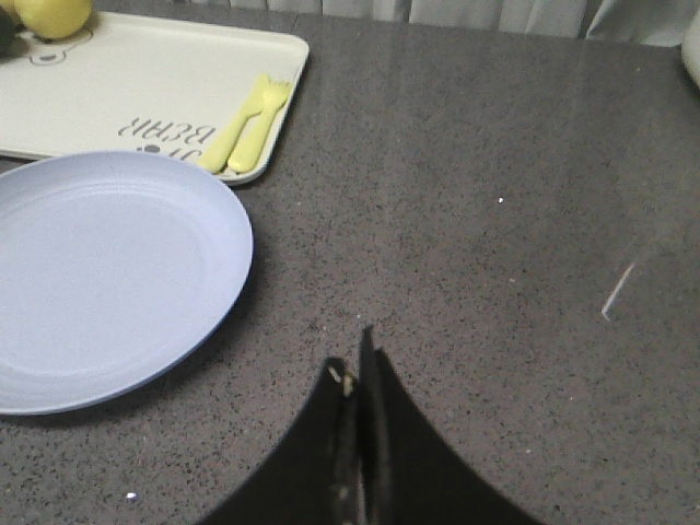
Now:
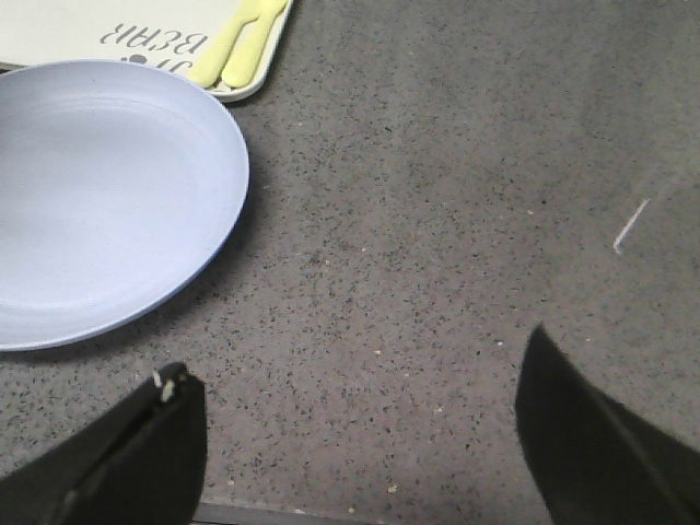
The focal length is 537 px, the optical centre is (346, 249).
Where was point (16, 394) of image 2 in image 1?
[30, 457]
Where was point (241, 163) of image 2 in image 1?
[245, 239]
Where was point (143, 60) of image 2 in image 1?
[157, 150]
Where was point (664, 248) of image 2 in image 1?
[638, 312]
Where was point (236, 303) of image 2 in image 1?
[239, 368]
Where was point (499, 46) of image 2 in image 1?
[478, 133]
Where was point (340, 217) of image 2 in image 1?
[336, 286]
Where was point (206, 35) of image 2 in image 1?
[214, 127]
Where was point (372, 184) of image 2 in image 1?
[365, 256]
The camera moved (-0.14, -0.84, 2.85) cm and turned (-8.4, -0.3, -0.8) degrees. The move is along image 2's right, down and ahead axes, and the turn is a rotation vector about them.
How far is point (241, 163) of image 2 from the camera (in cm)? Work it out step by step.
In image 1: (245, 239)
Lens distortion: small
Corrected for the turn = (245, 239) rotated by (8.4, 0.3, 0.8) degrees = (247, 158)
Parallax in x = 247 - 241 = 6 px, too small to triangulate
Depth by eye ≈ 34.7 cm
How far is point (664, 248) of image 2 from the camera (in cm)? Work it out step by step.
In image 1: (638, 312)
Lens distortion: small
Corrected for the turn = (638, 312) rotated by (8.4, 0.3, 0.8) degrees = (639, 237)
Parallax in x = 639 - 664 = -25 px
Pixels from centre = 639 - 346 = 293 px
Depth = (focal length × move right - pixels from centre × move ahead) / parallax = (537 × (-0.14) - 293 × 2.85) / (-25) = (-75.18 - 835.05) / (-25) = -910.23 / (-25) = 36.4 cm
